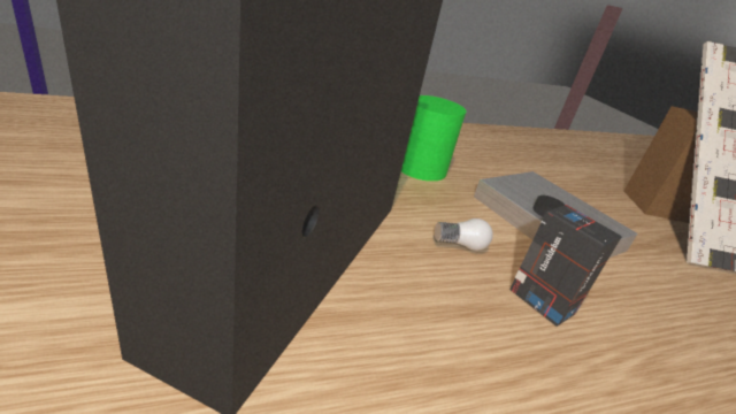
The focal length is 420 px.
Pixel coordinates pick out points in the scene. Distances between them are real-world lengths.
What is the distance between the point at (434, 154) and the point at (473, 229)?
0.102 m.
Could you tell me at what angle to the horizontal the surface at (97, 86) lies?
90 deg.
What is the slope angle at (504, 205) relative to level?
89 deg.
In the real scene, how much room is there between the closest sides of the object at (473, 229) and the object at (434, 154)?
0.086 m.
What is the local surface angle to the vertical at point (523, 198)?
90 deg.
